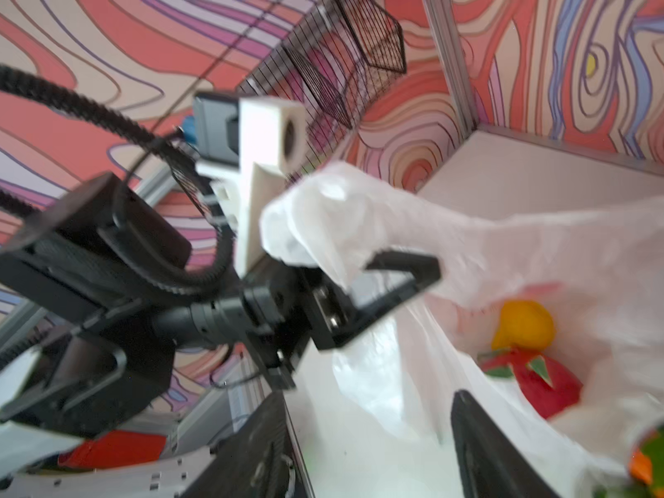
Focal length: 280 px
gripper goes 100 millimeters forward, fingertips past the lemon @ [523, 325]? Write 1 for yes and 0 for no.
0

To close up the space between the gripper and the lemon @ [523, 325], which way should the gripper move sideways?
right

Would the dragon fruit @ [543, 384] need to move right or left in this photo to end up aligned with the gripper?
left

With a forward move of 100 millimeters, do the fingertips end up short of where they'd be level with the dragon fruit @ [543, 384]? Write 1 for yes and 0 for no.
1

